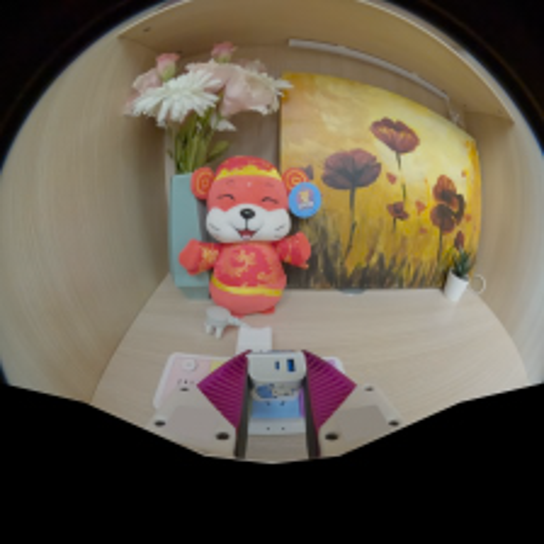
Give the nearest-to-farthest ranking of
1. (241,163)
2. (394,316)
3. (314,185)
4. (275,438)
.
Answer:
(275,438) < (241,163) < (314,185) < (394,316)

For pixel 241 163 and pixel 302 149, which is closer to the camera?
pixel 241 163

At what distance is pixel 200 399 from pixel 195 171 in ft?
0.87

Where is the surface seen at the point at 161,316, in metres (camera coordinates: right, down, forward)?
(-0.179, 0.074, 0.305)

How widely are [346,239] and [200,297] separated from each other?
0.26 meters

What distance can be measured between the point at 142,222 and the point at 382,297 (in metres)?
0.45

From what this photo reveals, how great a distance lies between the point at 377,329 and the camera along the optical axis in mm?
285

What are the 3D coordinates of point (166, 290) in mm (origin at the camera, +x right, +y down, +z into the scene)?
(-203, 36, 371)

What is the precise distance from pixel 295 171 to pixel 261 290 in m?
0.18

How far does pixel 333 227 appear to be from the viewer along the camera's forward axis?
32.9 cm

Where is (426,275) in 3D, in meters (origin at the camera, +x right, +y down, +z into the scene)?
(0.317, 0.009, 0.354)

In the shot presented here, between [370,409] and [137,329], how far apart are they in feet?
1.07

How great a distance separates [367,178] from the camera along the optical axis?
0.986ft

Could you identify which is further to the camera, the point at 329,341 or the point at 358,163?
the point at 358,163

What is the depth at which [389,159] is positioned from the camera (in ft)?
0.94

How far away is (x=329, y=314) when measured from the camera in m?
0.32

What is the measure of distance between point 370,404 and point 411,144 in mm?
410

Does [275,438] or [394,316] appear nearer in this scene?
[275,438]

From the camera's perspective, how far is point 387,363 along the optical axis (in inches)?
8.98

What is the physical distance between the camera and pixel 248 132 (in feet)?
1.04

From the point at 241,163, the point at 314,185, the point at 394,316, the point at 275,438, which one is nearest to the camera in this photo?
the point at 275,438

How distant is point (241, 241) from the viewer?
10.35 inches

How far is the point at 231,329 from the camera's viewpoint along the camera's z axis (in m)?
0.29
